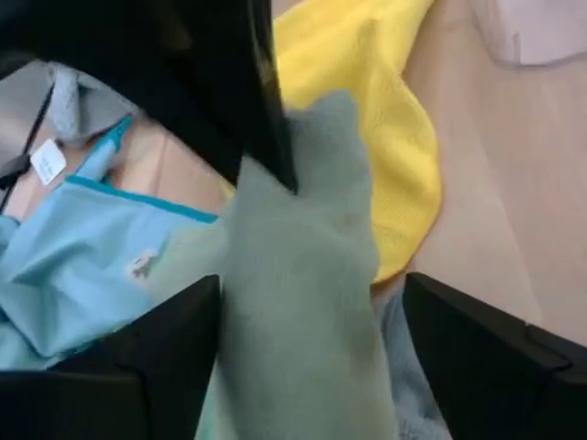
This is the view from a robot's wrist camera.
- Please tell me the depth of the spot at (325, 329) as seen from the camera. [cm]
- Maybe 10.1 cm.
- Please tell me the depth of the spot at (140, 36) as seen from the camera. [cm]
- Maybe 8.9 cm.
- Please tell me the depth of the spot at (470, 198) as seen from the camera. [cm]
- Maybe 20.8 cm.
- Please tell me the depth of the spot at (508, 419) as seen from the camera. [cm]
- Maybe 6.8 cm.
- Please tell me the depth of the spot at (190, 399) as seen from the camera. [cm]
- Maybe 7.8 cm.
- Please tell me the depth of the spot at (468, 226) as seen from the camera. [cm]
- Maybe 20.1 cm.
